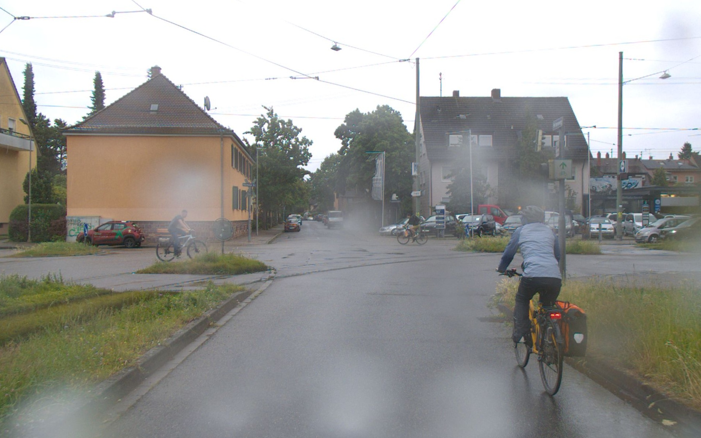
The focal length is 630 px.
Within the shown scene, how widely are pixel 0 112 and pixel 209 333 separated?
49208mm

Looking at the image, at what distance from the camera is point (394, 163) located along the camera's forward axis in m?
57.3

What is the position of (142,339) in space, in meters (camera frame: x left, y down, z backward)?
(2.39, 1.32, -7.26)

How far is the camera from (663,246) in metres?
29.7

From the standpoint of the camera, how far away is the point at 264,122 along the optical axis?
6780 cm

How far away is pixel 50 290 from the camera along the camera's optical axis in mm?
11731

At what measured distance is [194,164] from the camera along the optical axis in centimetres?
4097

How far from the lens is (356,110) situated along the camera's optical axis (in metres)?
66.7

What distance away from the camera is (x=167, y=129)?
41.0m

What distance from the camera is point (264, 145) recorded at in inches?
2672

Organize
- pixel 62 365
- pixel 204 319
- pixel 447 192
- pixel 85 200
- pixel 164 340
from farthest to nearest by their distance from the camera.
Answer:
pixel 447 192 > pixel 85 200 > pixel 204 319 > pixel 164 340 > pixel 62 365

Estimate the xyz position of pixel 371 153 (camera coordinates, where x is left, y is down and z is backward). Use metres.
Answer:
(-1.94, -5.86, -59.38)

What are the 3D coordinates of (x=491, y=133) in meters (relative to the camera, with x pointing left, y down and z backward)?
(-13.93, -8.06, -62.65)

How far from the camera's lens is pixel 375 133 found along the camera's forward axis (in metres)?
60.0

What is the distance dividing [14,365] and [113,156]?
38.0 metres

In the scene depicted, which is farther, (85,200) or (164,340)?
(85,200)

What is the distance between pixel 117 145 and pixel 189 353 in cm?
3645

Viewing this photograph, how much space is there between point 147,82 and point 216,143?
7.19 meters

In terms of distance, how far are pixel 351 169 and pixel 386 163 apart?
4.90m

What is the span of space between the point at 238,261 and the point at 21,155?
1675 inches

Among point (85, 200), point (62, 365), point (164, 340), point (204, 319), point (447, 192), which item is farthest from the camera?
point (447, 192)

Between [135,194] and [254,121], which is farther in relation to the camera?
[254,121]

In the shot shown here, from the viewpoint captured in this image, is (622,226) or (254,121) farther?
(254,121)
